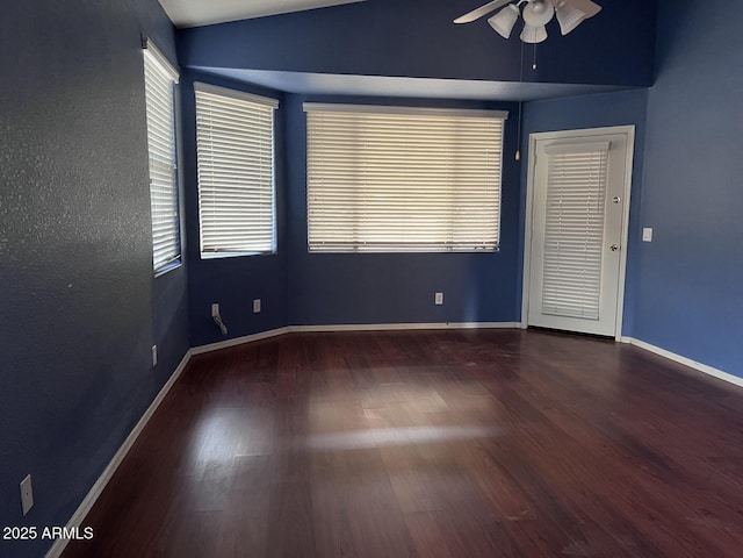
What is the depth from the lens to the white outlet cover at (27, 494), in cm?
164.6
